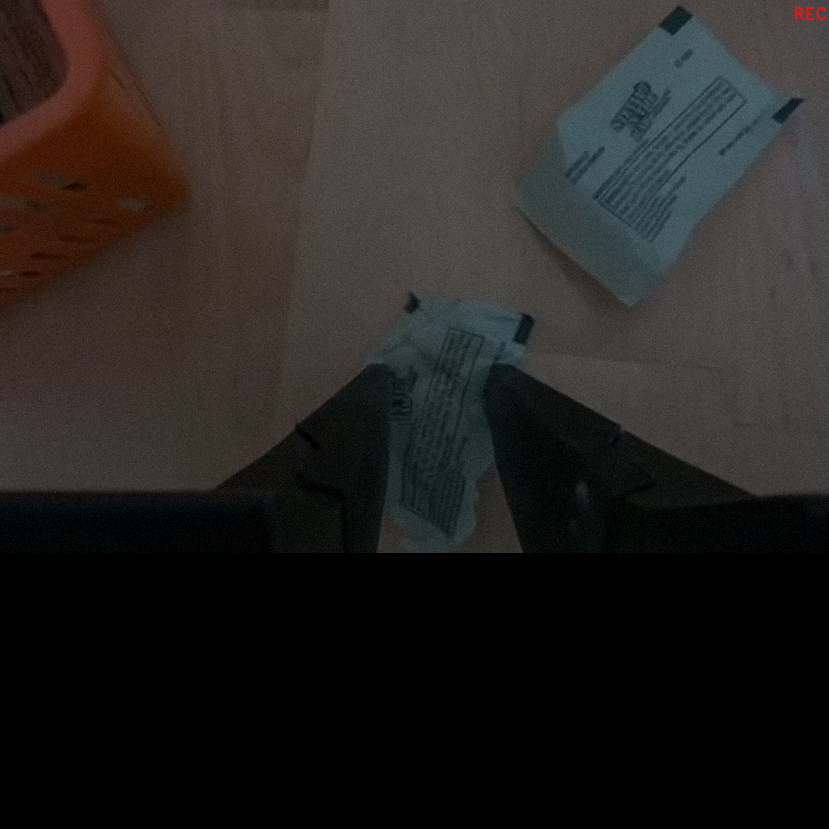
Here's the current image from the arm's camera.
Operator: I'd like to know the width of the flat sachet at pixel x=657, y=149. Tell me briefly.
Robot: Maybe 0.034 m.
